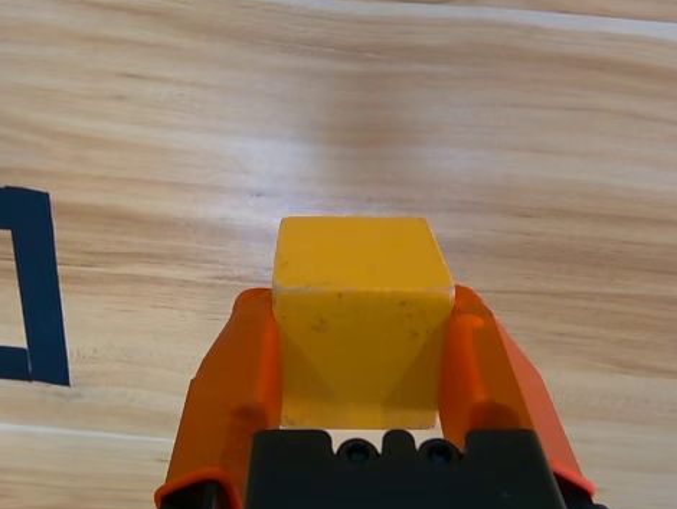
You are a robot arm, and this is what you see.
Of point (136, 42) and point (402, 326), the camera is closer to point (402, 326).
The distance separating point (59, 439) and point (402, 326) is roughly twenty-five centimetres.
Comparing point (450, 193) with point (189, 437), the nearer to the camera is point (189, 437).
The nearer to the camera, of point (59, 439) and point (503, 74), is point (503, 74).
Seen from the camera, point (208, 31) lies at a depth of twenty-three centimetres.
Taking depth into account, point (503, 74) and point (189, 437) are nineteen centimetres apart.
Measured in 3D, the distance from point (136, 42) to point (450, 193) is fourteen centimetres.
